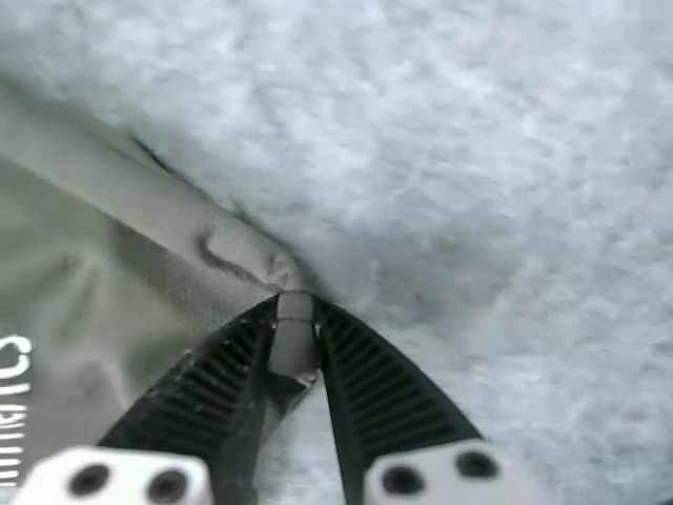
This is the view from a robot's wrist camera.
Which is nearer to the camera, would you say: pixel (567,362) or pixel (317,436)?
pixel (567,362)

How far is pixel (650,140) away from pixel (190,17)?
101 mm

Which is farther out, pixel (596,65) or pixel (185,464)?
pixel (596,65)

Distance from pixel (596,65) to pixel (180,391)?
106 mm

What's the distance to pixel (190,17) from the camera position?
97 mm

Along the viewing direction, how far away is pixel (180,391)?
95 mm

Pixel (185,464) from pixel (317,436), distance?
97 mm

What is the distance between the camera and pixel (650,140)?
104 mm

